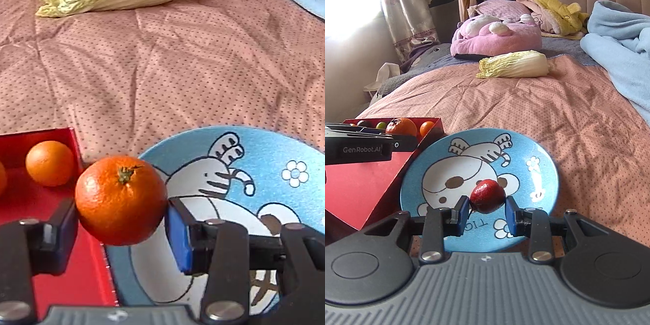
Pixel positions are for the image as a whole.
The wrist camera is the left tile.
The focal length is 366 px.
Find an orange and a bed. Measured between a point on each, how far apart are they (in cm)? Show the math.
Orange: pixel (120, 200), depth ≈ 13.9 cm
Bed: pixel (163, 70), depth ≈ 38.5 cm
Gap across the image ≈ 9.4 cm
Depth gap = 38.5 − 13.9 = 24.6 cm
Distance = √(gap across the image² + depth gap²) = √(9.4² + 24.6²) = 26.3 cm
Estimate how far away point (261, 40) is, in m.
0.44
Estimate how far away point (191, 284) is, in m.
0.21
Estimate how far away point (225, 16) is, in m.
0.45
